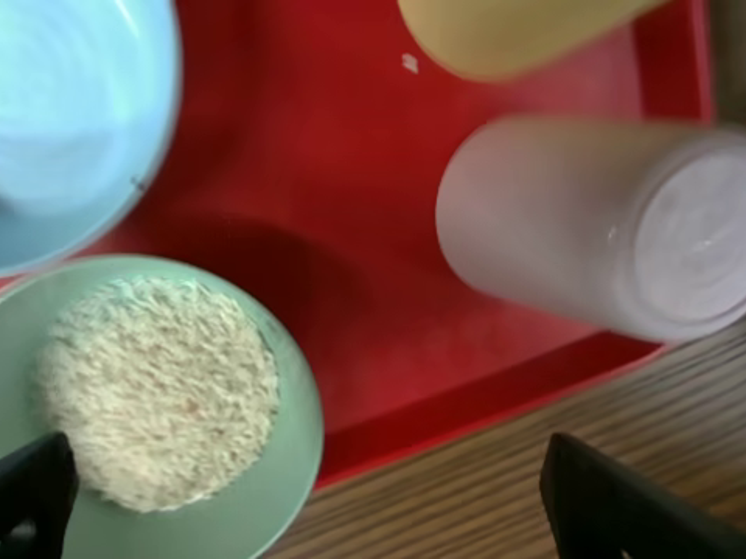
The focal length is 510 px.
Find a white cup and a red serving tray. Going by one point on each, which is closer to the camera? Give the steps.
White cup: pixel (617, 224), depth ≈ 12.1 cm
Red serving tray: pixel (289, 201), depth ≈ 19.4 cm
Depths: 12.1 < 19.4
Answer: white cup
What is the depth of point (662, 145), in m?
0.12
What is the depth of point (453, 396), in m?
0.22
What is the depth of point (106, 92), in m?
0.17
